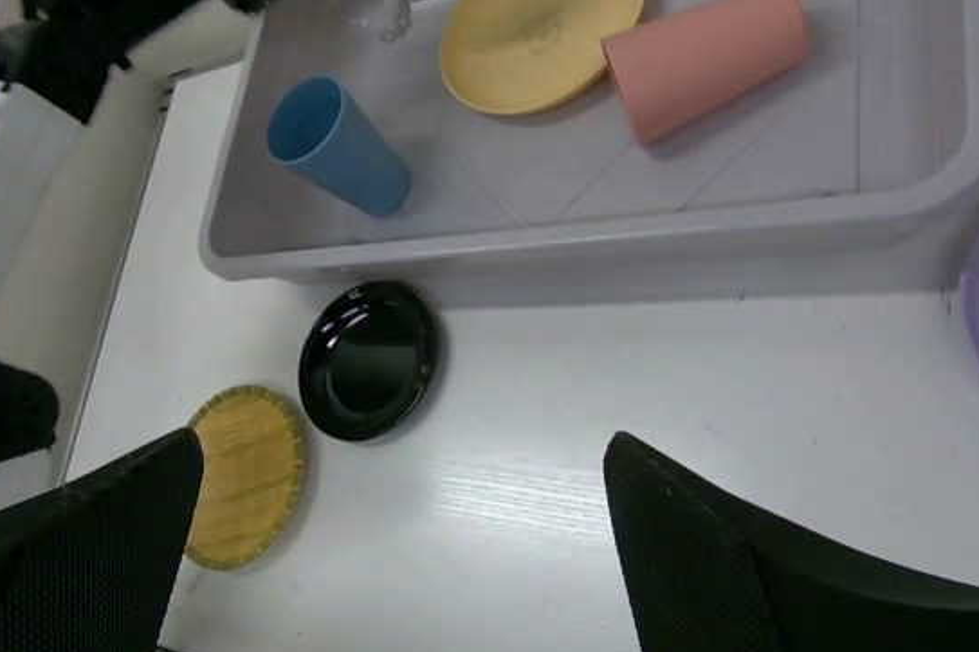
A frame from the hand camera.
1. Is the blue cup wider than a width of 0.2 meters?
Nope.
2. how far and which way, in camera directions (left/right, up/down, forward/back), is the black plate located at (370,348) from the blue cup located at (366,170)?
0.002 meters to the right, 0.159 meters down and 0.019 meters forward.
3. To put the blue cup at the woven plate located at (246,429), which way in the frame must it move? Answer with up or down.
Down.
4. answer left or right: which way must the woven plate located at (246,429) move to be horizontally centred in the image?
Right.
